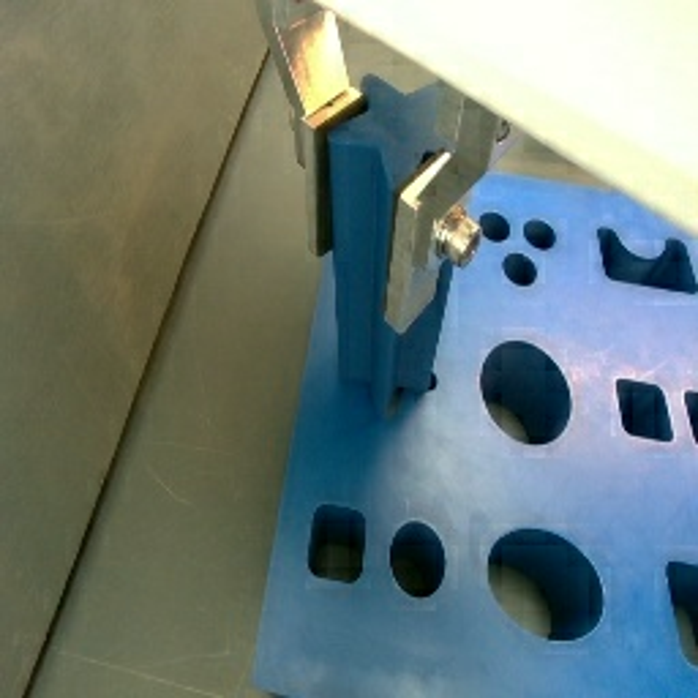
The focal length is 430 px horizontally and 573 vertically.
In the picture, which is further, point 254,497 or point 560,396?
point 254,497

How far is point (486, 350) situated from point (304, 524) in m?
0.111

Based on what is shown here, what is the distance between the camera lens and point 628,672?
6.23 inches

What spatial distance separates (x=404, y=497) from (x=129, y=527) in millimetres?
149

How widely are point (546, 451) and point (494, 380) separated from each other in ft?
0.160

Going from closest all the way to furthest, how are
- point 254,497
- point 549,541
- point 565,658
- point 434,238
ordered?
point 434,238, point 565,658, point 549,541, point 254,497

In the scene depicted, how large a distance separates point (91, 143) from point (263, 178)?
0.123m

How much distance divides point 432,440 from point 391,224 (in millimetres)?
97

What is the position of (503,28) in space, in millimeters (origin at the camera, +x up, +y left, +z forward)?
(39, -26, 69)

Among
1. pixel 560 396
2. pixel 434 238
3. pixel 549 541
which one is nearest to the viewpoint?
pixel 434 238

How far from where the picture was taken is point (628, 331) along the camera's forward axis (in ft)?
0.728

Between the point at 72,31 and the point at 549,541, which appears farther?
the point at 72,31

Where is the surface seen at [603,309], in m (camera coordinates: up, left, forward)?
(0.017, -0.141, 0.228)

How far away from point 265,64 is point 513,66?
39.3cm

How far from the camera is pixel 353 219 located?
143 millimetres

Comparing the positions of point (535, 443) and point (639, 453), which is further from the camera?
point (535, 443)

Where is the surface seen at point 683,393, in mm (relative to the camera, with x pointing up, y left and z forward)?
(-15, -167, 207)

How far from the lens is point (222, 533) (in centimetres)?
22.7

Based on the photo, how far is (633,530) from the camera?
0.179 meters

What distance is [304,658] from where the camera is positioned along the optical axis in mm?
159

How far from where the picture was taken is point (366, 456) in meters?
0.192

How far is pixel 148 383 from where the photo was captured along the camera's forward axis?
264 millimetres

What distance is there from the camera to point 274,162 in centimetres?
34.9
